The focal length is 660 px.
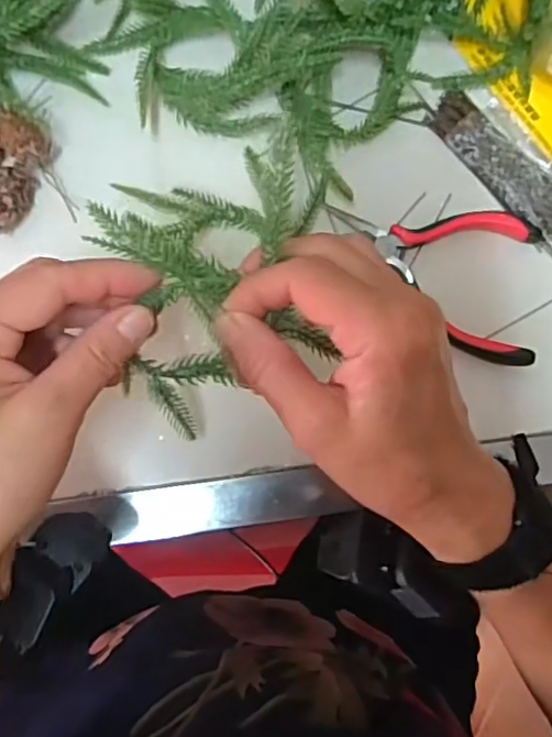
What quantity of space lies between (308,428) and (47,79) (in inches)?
11.05

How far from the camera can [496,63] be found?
409 millimetres

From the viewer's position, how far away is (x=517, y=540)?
25.7 centimetres

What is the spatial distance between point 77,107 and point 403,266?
213 millimetres

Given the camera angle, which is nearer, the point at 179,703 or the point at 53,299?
the point at 53,299

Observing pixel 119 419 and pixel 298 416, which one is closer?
pixel 298 416

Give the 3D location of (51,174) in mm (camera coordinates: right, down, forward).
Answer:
(-130, -112, 386)

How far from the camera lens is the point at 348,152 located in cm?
40.6

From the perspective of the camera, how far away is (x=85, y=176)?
15.39 inches

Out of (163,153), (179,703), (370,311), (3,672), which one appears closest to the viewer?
(370,311)

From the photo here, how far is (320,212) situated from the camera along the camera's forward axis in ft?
1.312

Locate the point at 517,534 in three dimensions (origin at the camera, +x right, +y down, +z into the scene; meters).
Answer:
(0.095, 0.065, 0.258)

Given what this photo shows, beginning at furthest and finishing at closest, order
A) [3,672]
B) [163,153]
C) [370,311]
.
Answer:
[3,672]
[163,153]
[370,311]

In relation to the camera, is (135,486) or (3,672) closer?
(135,486)

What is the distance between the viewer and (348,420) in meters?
0.245

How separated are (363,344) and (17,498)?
0.139m

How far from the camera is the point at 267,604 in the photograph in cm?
47.5

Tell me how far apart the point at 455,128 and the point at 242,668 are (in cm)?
34.0

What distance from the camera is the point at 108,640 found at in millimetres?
477

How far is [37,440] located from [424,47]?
0.332 m

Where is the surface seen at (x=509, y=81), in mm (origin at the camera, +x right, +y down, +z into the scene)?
(141, -172, 410)

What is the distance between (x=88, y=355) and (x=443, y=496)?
0.482 feet

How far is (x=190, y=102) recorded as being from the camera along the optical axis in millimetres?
382
